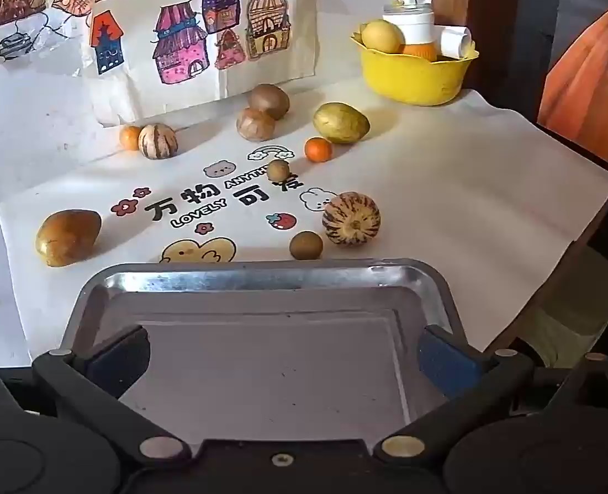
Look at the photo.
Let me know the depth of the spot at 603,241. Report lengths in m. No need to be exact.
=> It's 0.78 metres away.
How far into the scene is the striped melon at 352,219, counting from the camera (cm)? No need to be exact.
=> The striped melon at 352,219 sits about 37 centimetres away.
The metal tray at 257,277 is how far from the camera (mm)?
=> Roughly 341 millimetres.
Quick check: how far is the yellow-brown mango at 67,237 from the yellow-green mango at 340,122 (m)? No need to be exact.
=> ~0.35 metres
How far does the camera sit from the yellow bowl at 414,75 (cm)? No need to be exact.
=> It's 57 centimetres away.
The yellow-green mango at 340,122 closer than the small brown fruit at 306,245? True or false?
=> false
